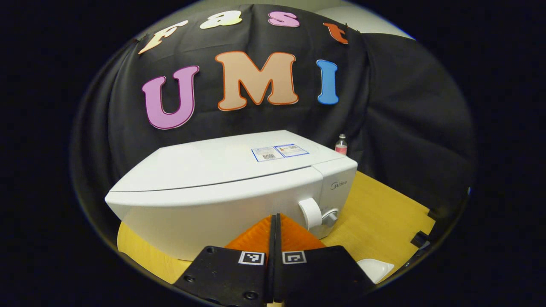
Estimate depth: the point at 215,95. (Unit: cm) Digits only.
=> 43.7
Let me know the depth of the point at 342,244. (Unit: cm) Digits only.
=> 23.8
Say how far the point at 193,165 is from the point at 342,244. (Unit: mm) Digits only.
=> 381
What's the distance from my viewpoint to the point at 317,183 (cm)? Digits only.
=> 15.2
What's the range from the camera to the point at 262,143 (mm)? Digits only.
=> 267
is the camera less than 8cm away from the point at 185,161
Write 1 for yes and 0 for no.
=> 0
